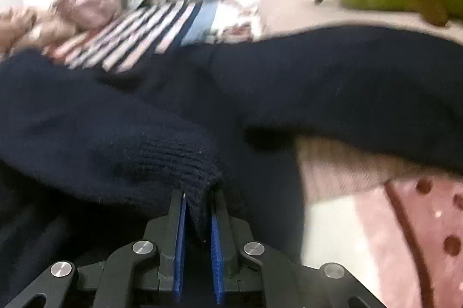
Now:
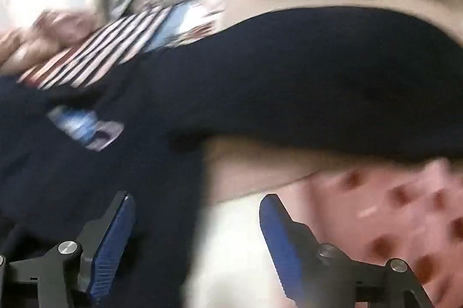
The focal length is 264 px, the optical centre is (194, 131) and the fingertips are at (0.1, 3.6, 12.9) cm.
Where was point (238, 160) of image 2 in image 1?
[324, 161]
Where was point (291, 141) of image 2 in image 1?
[379, 146]
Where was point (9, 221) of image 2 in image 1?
[45, 210]
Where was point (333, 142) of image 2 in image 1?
[411, 151]
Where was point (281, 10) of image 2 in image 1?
[361, 23]
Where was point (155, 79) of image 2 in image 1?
[213, 73]
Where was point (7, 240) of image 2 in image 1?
[45, 234]
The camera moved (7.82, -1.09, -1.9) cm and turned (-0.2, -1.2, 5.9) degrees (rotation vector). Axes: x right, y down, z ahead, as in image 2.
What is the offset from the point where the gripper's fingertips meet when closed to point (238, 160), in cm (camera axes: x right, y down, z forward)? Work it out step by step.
In image 1: (324, 161)
Lens distortion: too large to triangulate
Depth by eye ≈ 21.5 cm
Right of the camera = (x - centre x) * depth / focal length = (238 - 194) * 21.5 / 264 = 3.6 cm
Down from the camera = (y - centre y) * depth / focal length = (160 - 131) * 21.5 / 264 = 2.4 cm
Offset = (right, down, depth) - fingertips = (3.6, 2.4, 21.5) - (0.1, 3.6, 12.9) = (3.5, -1.2, 8.6) cm
Between the fingers? no
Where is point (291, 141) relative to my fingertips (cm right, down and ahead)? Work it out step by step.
In image 1: (379, 146)
Lens distortion: too large to triangulate
Depth by eye ≈ 18.7 cm
Right of the camera ≈ 7.2 cm
Down from the camera ≈ 0.7 cm
Offset = (right, down, depth) - fingertips = (7.2, 0.7, 18.7) - (0.1, 3.6, 12.9) = (7.1, -2.9, 5.8) cm
Between the fingers? no
